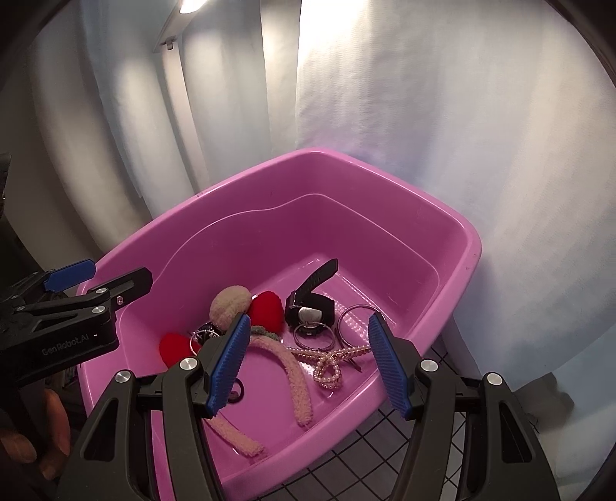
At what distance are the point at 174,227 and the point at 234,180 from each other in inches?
3.35

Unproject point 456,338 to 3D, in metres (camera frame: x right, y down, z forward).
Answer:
(0.192, 0.100, 0.256)

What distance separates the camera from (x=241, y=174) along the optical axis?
0.840ft

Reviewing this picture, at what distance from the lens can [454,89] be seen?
0.148 metres

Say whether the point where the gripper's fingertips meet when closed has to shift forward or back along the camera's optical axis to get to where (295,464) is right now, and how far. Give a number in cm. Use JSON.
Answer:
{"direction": "back", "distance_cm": 4.4}

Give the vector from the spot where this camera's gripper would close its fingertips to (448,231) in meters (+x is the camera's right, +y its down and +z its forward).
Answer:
(0.133, -0.067, 0.070)

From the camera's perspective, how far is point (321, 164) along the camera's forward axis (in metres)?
0.292

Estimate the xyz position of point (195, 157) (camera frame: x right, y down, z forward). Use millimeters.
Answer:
(-202, -186, 355)

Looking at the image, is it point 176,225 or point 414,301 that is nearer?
point 176,225

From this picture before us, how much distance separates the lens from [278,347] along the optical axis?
0.282 meters

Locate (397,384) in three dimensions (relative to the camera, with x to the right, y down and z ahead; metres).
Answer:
(0.033, 0.046, 0.076)

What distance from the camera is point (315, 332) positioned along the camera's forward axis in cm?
31.2

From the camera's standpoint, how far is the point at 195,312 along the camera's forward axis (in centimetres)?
30.4

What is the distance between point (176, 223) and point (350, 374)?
0.280m

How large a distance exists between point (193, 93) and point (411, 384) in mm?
434

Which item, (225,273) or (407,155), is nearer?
(407,155)

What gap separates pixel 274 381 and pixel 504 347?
27.3 cm

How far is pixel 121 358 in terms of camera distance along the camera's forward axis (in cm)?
17.0

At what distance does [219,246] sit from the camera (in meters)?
0.282

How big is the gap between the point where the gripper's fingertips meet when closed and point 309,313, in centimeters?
18.7

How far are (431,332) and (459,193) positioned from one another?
0.566 feet

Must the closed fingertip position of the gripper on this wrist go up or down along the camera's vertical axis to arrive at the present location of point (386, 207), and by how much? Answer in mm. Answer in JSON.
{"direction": "up", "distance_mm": 99}

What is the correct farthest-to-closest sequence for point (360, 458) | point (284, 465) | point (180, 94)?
point (180, 94)
point (360, 458)
point (284, 465)

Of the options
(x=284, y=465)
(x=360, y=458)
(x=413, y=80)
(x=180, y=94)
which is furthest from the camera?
(x=180, y=94)

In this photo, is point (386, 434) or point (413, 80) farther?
point (386, 434)

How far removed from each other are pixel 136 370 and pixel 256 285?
0.728 feet

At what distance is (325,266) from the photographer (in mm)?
244
